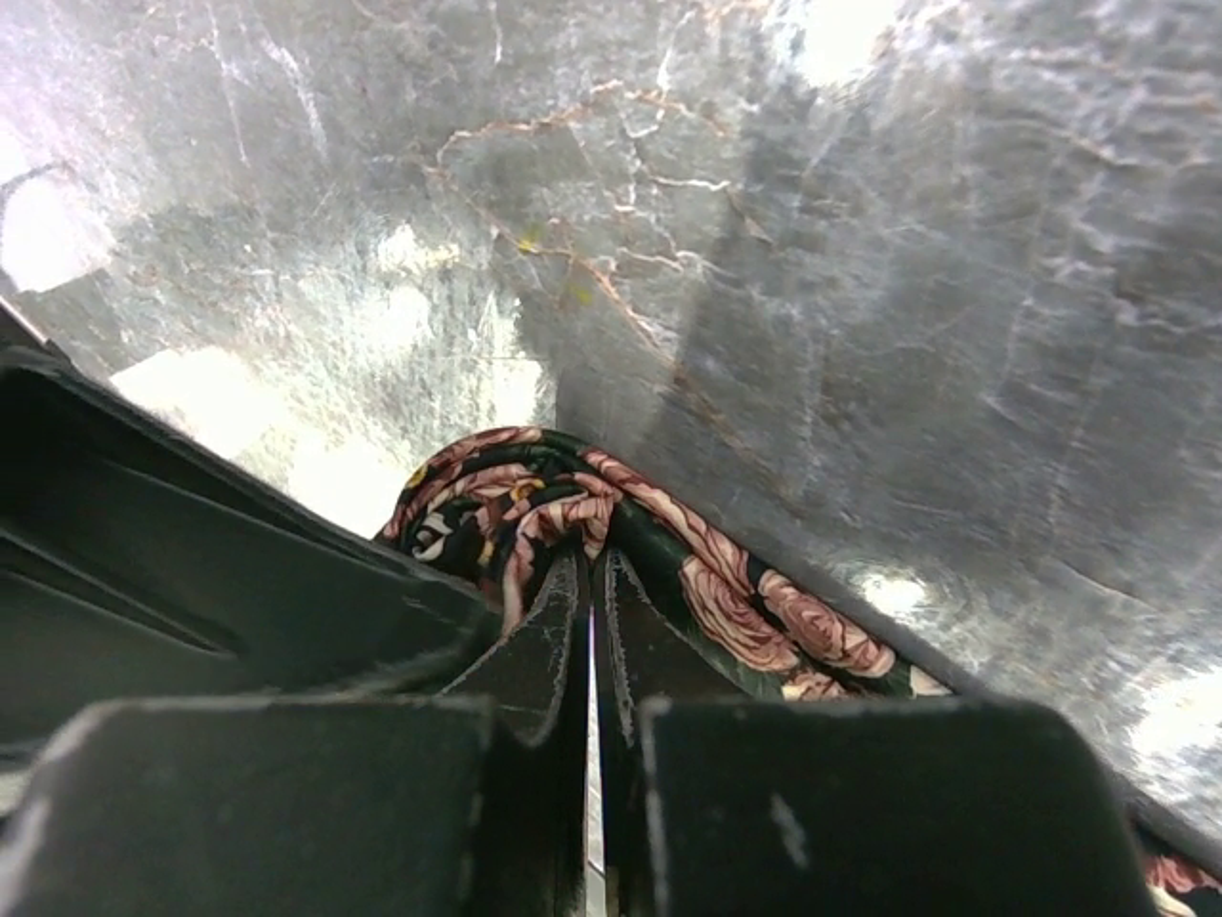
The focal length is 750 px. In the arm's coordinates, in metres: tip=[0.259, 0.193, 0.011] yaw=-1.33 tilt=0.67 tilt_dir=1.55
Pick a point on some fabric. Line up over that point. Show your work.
Fabric: pixel (505, 488)
Going straight down, the gripper lands at: (618, 543)
Offset right in the image: about -0.017 m
Offset up in the image: about 0.016 m
Image right, in the arm's axes = (cos(yaw), sin(yaw)) = (cos(-1.33), sin(-1.33)) = (0.238, -0.971)
Image up, in the arm's axes = (-sin(yaw), cos(yaw)) = (0.971, 0.238)
Move = offset right * image right + offset up * image up = -0.017 * (0.238, -0.971) + 0.016 * (0.971, 0.238) = (0.011, 0.020) m
Target = tip + move = (0.259, 0.193) + (0.011, 0.020) = (0.270, 0.213) m
Length of the move = sqrt(0.011^2 + 0.020^2) = 0.023 m
Lined up to begin with (within 0.02 m)? 0.023 >= 0.02, so no
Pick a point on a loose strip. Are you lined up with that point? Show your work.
Loose strip: pixel (802, 631)
Going straight down, the gripper lands at: (618, 543)
Offset right in the image: about 0.042 m
Offset up in the image: about 0.012 m, after correcting for the viewing angle (in raw pixels, the point is below the landing spot)
Image right, in the arm's axes = (cos(yaw), sin(yaw)) = (cos(-1.33), sin(-1.33)) = (0.238, -0.971)
Image up, in the arm's axes = (-sin(yaw), cos(yaw)) = (0.971, 0.238)
Move = offset right * image right + offset up * image up = 0.042 * (0.238, -0.971) + 0.012 * (0.971, 0.238) = (0.022, -0.038) m
Target = tip + move = (0.259, 0.193) + (0.022, -0.038) = (0.281, 0.155) m
Length of the move = sqrt(0.022^2 + (-0.038)^2) = 0.044 m
Lined up (within 0.02 m)? 0.044 >= 0.02, so no
